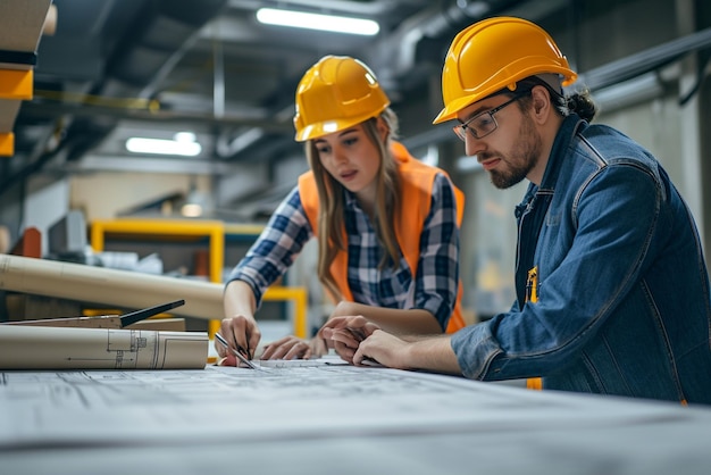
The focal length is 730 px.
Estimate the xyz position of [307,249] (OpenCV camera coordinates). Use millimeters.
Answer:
(-653, 161, 9820)

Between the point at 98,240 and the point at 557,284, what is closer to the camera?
the point at 557,284

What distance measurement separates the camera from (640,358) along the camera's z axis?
1.31 m

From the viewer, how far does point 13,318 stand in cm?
202

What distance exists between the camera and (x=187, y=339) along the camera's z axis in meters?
1.44

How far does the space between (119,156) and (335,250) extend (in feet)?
33.2

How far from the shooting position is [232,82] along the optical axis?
9.34 meters

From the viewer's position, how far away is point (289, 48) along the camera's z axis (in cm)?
803

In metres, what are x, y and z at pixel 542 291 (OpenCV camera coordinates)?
(0.33, 0.09, 1.27)

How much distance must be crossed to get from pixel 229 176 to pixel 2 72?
1023cm

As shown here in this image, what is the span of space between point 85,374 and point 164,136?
34.1ft

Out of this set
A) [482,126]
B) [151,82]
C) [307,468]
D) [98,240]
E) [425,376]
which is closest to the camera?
[307,468]

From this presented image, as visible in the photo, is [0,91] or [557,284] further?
[0,91]

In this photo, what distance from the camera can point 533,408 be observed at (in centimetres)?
79

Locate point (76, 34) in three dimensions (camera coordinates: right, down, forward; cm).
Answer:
(-214, -156, 557)

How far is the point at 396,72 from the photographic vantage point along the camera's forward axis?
6.35m

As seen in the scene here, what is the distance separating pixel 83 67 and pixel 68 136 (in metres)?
3.90

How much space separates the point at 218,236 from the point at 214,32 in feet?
9.63

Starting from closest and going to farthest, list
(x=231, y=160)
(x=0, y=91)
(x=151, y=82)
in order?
(x=0, y=91) < (x=151, y=82) < (x=231, y=160)

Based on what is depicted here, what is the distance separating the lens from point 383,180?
6.98ft

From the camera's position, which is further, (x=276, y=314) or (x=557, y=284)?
(x=276, y=314)

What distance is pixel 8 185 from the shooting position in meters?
9.65

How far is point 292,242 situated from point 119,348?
0.99 metres
